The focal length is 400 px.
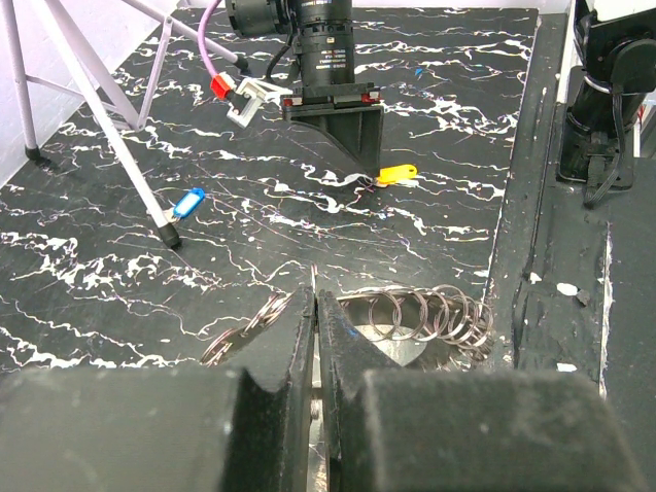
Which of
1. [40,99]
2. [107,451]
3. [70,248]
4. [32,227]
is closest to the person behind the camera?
[107,451]

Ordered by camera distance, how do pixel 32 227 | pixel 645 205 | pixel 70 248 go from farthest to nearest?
pixel 32 227 > pixel 70 248 > pixel 645 205

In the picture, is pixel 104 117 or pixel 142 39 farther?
pixel 142 39

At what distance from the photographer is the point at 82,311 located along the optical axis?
450mm

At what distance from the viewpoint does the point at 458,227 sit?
0.428 meters

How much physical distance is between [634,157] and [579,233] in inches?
4.73

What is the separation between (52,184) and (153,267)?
0.871 feet

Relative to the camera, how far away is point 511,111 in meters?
0.510

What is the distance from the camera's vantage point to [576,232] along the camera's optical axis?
40.6 cm

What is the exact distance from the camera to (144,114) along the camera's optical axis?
1.827 feet

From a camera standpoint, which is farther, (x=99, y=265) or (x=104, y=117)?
(x=99, y=265)

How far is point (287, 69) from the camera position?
0.643m

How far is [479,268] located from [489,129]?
0.200 m

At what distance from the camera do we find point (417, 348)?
0.368 meters

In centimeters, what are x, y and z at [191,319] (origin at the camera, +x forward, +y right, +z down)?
(42.1, -14.4, 7.8)

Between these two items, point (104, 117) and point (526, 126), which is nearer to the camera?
point (104, 117)

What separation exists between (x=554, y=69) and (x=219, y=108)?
48.3 cm

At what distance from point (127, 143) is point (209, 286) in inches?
12.56

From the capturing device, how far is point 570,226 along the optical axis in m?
0.410

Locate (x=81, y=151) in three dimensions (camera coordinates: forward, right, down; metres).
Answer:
(0.620, -0.385, -0.147)

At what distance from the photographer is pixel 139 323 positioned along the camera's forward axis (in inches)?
16.87

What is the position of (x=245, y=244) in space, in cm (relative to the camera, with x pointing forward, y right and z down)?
(46.4, -9.5, -0.2)

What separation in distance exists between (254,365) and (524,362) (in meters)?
0.333
